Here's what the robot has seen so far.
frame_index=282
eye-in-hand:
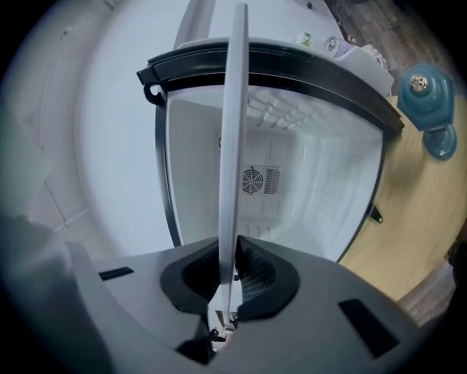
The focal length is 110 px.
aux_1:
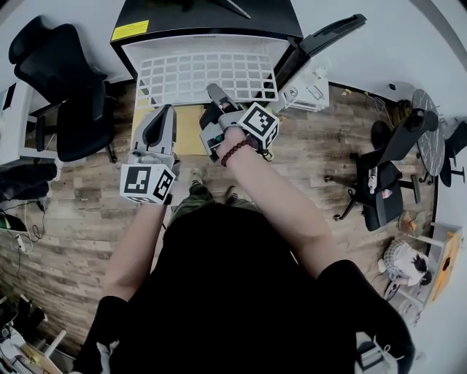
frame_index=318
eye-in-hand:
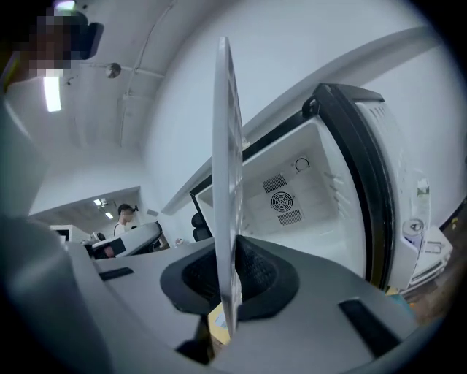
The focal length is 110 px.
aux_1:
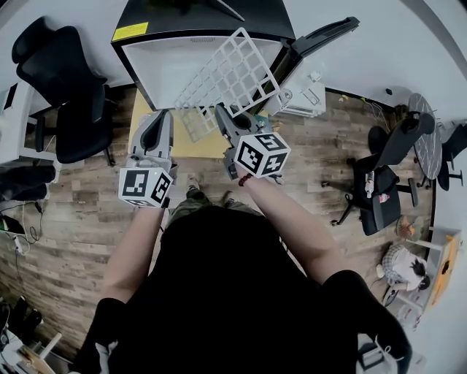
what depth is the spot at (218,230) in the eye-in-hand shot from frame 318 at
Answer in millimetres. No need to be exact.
74 mm
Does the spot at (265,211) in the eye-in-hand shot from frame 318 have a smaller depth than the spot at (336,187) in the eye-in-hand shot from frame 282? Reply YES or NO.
NO
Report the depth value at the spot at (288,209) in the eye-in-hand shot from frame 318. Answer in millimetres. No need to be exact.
369 mm
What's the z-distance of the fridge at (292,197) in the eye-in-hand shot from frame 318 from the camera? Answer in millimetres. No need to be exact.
354 mm
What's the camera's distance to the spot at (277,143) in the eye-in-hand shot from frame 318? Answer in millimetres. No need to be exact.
174 mm
